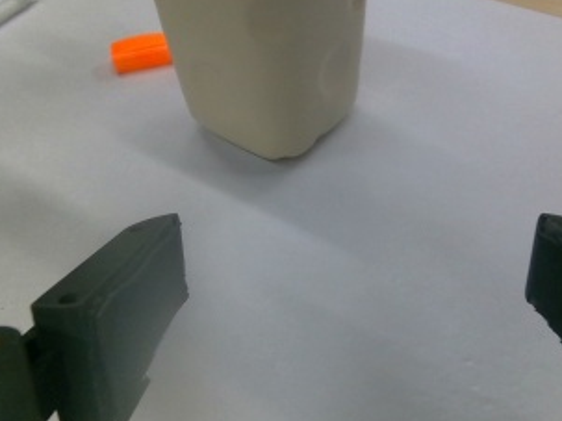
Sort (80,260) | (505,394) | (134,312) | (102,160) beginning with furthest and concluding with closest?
(102,160) > (80,260) > (505,394) > (134,312)

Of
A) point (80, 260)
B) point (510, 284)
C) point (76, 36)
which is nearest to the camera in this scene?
point (510, 284)

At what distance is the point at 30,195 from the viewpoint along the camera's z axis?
219mm

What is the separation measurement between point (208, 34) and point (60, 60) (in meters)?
0.188

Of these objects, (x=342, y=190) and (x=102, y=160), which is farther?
(x=102, y=160)

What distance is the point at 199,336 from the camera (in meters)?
0.162

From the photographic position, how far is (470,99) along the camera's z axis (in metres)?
0.247

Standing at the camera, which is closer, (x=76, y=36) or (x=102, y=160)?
(x=102, y=160)

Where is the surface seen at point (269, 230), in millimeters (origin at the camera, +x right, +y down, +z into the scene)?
(-5, 10, 193)

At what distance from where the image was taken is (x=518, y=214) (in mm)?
187

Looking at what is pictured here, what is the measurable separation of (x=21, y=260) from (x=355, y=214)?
15.4cm

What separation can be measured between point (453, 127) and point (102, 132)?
0.209 meters

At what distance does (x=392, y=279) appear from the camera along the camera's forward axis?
171mm

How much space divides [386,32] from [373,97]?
0.286 feet

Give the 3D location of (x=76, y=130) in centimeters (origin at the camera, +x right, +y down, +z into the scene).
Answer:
(-12.1, -4.8, 25.2)

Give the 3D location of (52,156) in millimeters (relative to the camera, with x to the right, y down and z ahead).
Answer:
(-127, -30, 238)

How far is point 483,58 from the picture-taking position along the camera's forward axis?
27.6cm

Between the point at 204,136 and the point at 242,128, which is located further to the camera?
the point at 204,136

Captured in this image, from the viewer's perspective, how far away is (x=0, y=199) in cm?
22.0

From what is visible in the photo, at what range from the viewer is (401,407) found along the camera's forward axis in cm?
13.9

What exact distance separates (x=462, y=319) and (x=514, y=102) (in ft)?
0.526

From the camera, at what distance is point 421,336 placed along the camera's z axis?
15.4 cm

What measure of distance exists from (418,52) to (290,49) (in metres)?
0.161
